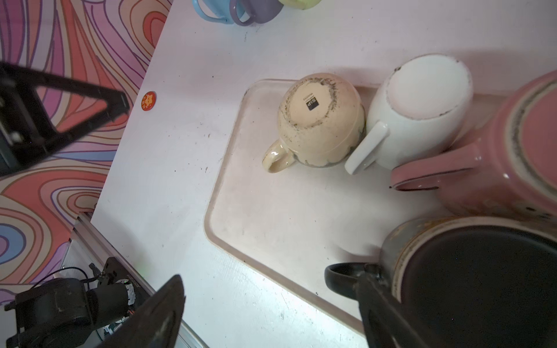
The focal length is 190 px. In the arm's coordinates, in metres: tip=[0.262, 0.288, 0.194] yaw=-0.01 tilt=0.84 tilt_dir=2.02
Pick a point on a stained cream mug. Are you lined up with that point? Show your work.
Stained cream mug: at (322, 114)
Spot straight below the gripper: (326, 249)
Error right in the picture: about 0.021 m (measured parallel to the ground, though from here the point appears left of the landing spot)
Error up in the picture: about 0.126 m
Picture right, in the arm's axes = (cos(yaw), sin(yaw)) = (cos(-0.01), sin(-0.01)) = (1.000, -0.010)
Picture up, in the arm's axes = (-sin(yaw), cos(yaw)) = (0.010, 1.000)
Move = error right * picture right + error up * picture up = 0.021 * (1.000, -0.010) + 0.126 * (0.010, 1.000) = (0.022, 0.126) m
Goal = tip + move = (0.262, 0.288) + (0.022, 0.126) = (0.284, 0.414) m
Length of the move = sqrt(0.022^2 + 0.126^2) = 0.128 m
Lined up (within 0.02 m)? 0.128 >= 0.02, so no
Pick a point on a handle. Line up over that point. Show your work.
Handle: at (360, 160)
Spot straight below the gripper: (326, 249)
Error right in the picture: about 0.051 m
Error up in the picture: about 0.088 m
Picture right, in the arm's axes = (cos(yaw), sin(yaw)) = (cos(-0.01), sin(-0.01)) = (1.000, -0.010)
Picture up, in the arm's axes = (-sin(yaw), cos(yaw)) = (0.010, 1.000)
Move = error right * picture right + error up * picture up = 0.051 * (1.000, -0.010) + 0.088 * (0.010, 1.000) = (0.052, 0.087) m
Goal = tip + move = (0.262, 0.288) + (0.052, 0.087) = (0.314, 0.375) m
Length of the move = sqrt(0.052^2 + 0.087^2) = 0.101 m
Lined up to begin with (within 0.02 m)? 0.101 >= 0.02, so no
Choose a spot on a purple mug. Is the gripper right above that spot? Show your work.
Purple mug: at (260, 15)
Spot straight below the gripper: (326, 249)
Error right in the picture: about -0.082 m
Error up in the picture: about 0.378 m
Picture right, in the arm's axes = (cos(yaw), sin(yaw)) = (cos(-0.01), sin(-0.01)) = (1.000, -0.010)
Picture up, in the arm's axes = (-sin(yaw), cos(yaw)) = (0.010, 1.000)
Move = error right * picture right + error up * picture up = -0.082 * (1.000, -0.010) + 0.378 * (0.010, 1.000) = (-0.078, 0.379) m
Goal = tip + move = (0.262, 0.288) + (-0.078, 0.379) = (0.184, 0.667) m
Length of the move = sqrt((-0.078)^2 + 0.379^2) = 0.387 m
Lined up (within 0.02 m)? 0.387 >= 0.02, so no
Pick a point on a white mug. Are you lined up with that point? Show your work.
White mug: at (420, 102)
Spot straight below the gripper: (326, 249)
Error right in the picture: about 0.095 m
Error up in the picture: about 0.110 m
Picture right, in the arm's axes = (cos(yaw), sin(yaw)) = (cos(-0.01), sin(-0.01)) = (1.000, -0.010)
Picture up, in the arm's axes = (-sin(yaw), cos(yaw)) = (0.010, 1.000)
Move = error right * picture right + error up * picture up = 0.095 * (1.000, -0.010) + 0.110 * (0.010, 1.000) = (0.096, 0.109) m
Goal = tip + move = (0.262, 0.288) + (0.096, 0.109) = (0.358, 0.397) m
Length of the move = sqrt(0.096^2 + 0.109^2) = 0.145 m
Lined up (within 0.02 m)? 0.145 >= 0.02, so no
